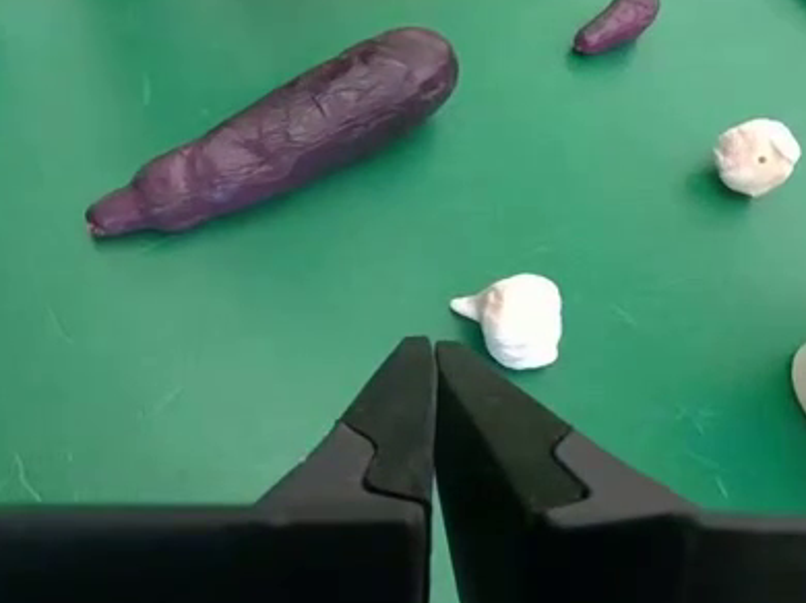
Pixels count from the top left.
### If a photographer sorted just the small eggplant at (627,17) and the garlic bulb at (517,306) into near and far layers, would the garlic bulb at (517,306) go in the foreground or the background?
The foreground

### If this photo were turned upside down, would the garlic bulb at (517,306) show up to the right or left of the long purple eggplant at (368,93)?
Left

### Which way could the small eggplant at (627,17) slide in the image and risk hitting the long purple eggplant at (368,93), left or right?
Left

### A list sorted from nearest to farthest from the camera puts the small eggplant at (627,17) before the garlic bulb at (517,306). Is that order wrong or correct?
Wrong

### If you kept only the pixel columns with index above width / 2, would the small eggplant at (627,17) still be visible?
Yes

